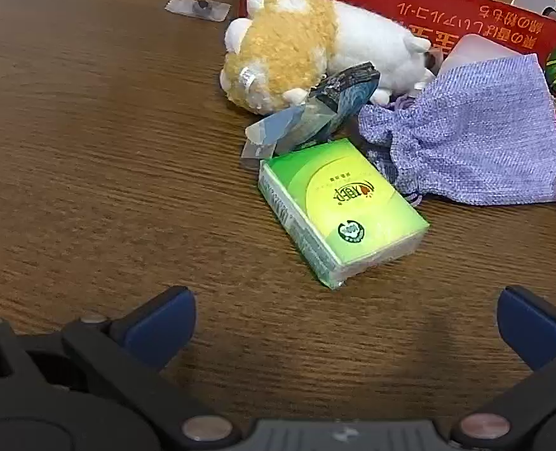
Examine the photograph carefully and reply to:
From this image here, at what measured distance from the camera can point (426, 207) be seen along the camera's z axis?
0.235 m

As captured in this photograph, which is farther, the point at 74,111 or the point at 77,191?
the point at 74,111

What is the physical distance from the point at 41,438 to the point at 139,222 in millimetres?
153

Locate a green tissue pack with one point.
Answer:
[345, 212]

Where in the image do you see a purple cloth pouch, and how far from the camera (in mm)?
(472, 136), 252 mm

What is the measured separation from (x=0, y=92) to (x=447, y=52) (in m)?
0.329

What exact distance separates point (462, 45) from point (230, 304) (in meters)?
0.246

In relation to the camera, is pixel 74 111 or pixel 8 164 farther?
pixel 74 111

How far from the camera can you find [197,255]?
0.197m

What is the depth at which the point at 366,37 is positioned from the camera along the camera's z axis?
269 mm

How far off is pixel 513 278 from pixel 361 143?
104 mm

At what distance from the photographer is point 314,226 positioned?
192 mm

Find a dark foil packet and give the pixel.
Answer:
(326, 110)

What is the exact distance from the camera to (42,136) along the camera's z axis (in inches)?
9.21

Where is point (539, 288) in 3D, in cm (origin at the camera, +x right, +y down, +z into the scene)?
(12.5, 3.3, 20.5)

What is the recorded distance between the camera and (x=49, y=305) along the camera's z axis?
0.554ft

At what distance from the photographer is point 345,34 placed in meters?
0.269

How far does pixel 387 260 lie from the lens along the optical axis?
0.201 metres

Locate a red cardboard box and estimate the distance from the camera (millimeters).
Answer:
[415,2], 314 millimeters

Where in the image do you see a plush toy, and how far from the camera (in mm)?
(313,47), 247 mm

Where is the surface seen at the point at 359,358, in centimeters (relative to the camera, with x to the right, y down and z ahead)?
(2.9, 5.1, 17.3)

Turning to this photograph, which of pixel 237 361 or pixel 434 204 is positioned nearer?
pixel 237 361
